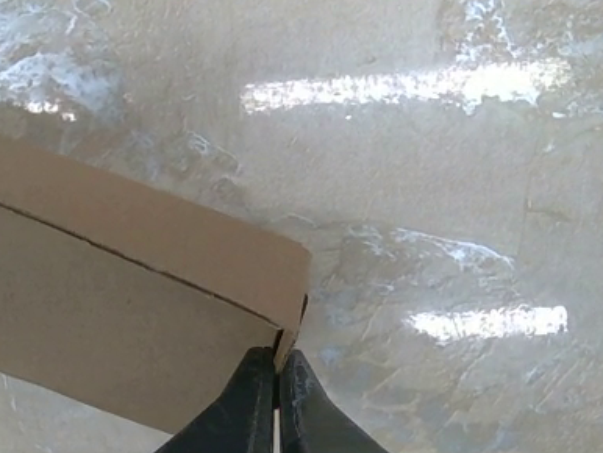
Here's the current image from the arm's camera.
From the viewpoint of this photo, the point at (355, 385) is 25.8 centimeters away.
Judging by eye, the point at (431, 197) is 25.2 centimeters from the camera.
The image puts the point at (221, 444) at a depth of 8.5 centimeters.
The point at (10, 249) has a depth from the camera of 16.2 centimeters.
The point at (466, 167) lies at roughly 25.1 centimeters from the camera.
